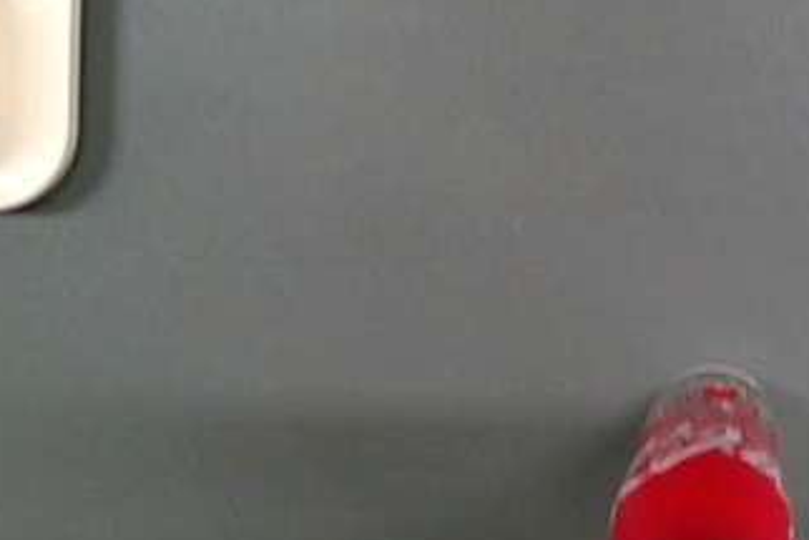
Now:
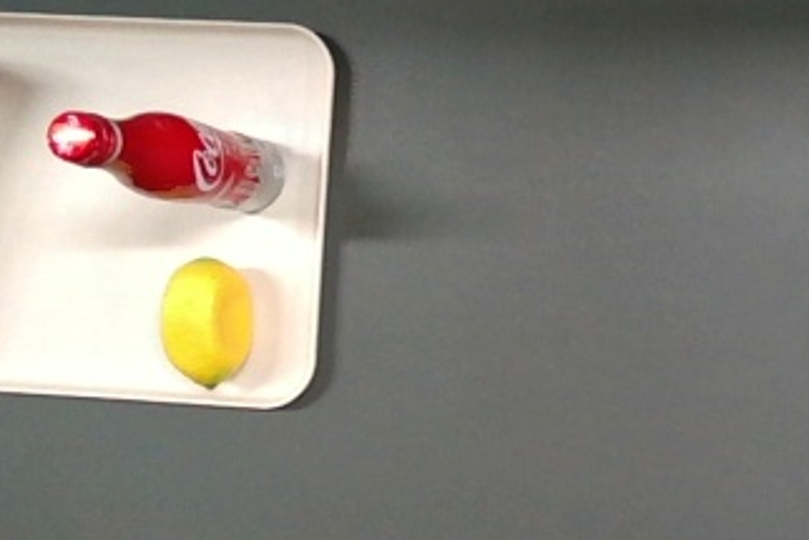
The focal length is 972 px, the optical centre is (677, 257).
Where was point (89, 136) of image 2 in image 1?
out of view
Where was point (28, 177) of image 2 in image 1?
out of view
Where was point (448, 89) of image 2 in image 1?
out of view
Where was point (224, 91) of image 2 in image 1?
out of view
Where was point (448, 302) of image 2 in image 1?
[302, 29]
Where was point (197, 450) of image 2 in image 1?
out of view
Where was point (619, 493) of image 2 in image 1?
[599, 369]
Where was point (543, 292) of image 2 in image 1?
[470, 13]
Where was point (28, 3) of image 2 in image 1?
out of view
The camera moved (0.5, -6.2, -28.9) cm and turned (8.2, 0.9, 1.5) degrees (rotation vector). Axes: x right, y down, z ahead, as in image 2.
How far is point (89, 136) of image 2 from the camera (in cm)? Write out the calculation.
Same point in image 1: out of view, so can't triangulate
Depth by eye ≈ 49.9 cm
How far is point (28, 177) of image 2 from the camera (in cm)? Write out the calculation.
Same point in image 1: out of view, so can't triangulate
Depth by eye ≈ 69.0 cm
